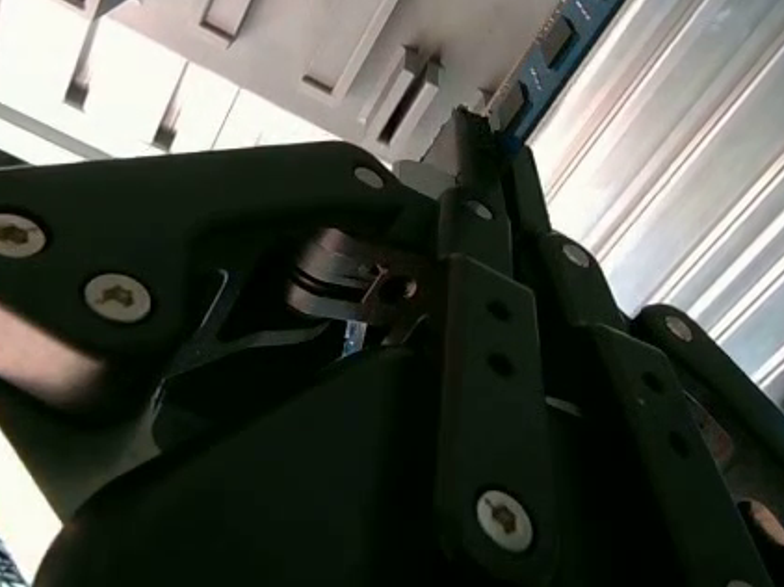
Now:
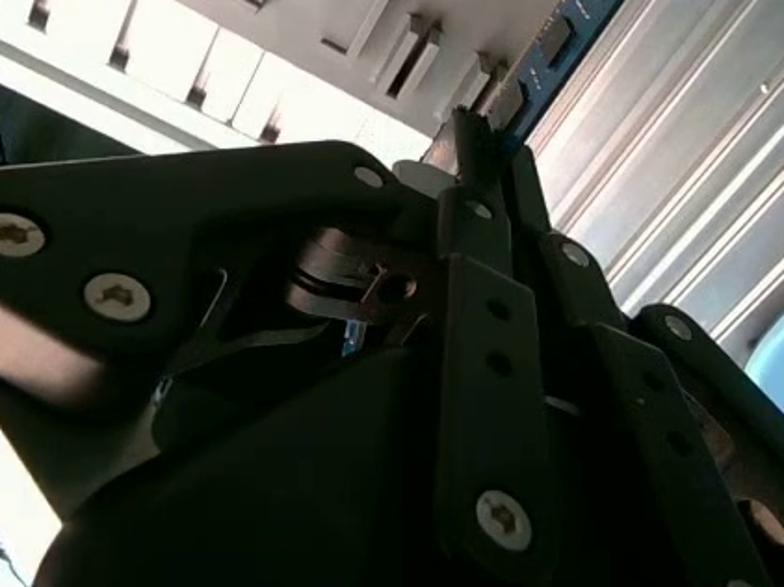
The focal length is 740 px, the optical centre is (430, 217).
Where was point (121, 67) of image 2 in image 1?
[79, 105]
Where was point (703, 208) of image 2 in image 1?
[733, 259]
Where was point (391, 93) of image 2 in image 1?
[383, 138]
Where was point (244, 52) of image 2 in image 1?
[217, 89]
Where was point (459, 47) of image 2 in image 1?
[461, 85]
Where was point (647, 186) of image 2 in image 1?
[671, 235]
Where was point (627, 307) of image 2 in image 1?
hidden
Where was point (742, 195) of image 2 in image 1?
[777, 245]
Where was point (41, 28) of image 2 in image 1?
out of view
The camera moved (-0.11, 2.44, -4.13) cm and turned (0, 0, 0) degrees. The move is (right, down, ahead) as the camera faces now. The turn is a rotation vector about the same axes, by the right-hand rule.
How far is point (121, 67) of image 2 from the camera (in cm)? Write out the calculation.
Same point in image 1: (79, 105)
Lens distortion: small
Corrected for the turn = (79, 105) rotated by (0, 0, 0) degrees = (79, 105)
Parallax in x = 79 − 121 = -42 px
Pixels from centre = 79 − 430 = -351 px
Depth = (focal length × move right − pixels from centre × move ahead) / parallax = (740 × (-0.11) − (-351) × (-4.13)) / (-42) = (-81.4 − 1449.63) / (-42) = -1531.03 / (-42) = 36.5 cm
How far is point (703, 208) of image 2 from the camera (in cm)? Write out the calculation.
Same point in image 1: (733, 259)
Lens distortion: small
Corrected for the turn = (733, 259) rotated by (0, 0, 0) degrees = (733, 259)
Parallax in y = 259 − 208 = 51 px
Pixels from centre = 259 − 217 = 42 px
Depth = (focal length × move down − pixels from centre × move ahead) / parallax = (740 × 2.44 − 42 × (-4.13)) / 51 = (1805.6 − (-173.46)) / 51 = 1979.06 / 51 = 38.8 cm
